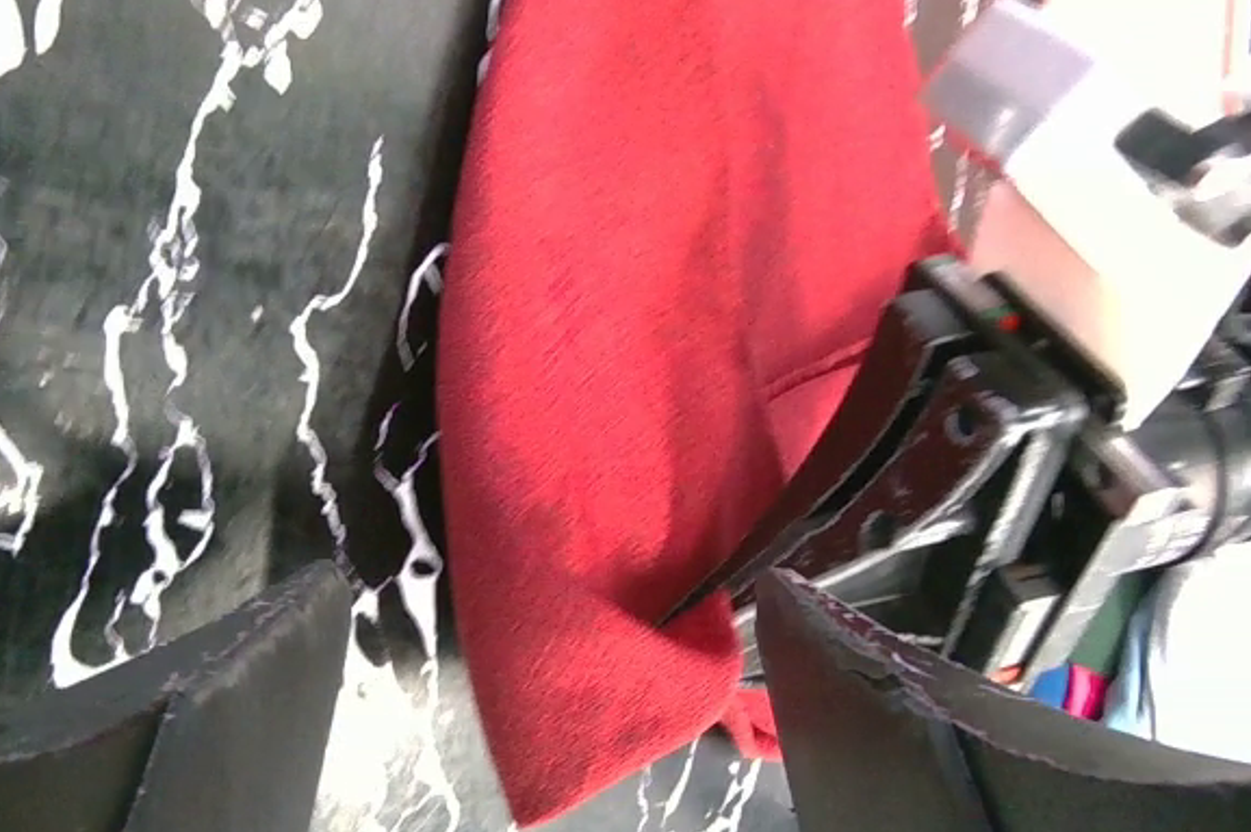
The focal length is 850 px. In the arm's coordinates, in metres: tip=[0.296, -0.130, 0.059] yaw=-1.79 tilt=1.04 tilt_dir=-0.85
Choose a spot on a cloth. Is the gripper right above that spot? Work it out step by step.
Cloth: pixel (699, 200)
Going straight down, the gripper lands at: (485, 572)
Error right in the image ~ 0.078 m
Error up in the image ~ 0.085 m
Image right, in the arm's axes = (cos(yaw), sin(yaw)) = (cos(-1.79), sin(-1.79)) = (-0.217, -0.976)
Image up, in the arm's axes = (-sin(yaw), cos(yaw)) = (0.976, -0.217)
Move = error right * image right + error up * image up = 0.078 * (-0.217, -0.976) + 0.085 * (0.976, -0.217) = (0.066, -0.095) m
New position = tip + move = (0.296, -0.130) + (0.066, -0.095) = (0.362, -0.225) m
Distance to move = sqrt(0.066**2 + (-0.095)**2) = 0.116 m
Lined up (within 0.02 m)? 0.116 >= 0.02, so no
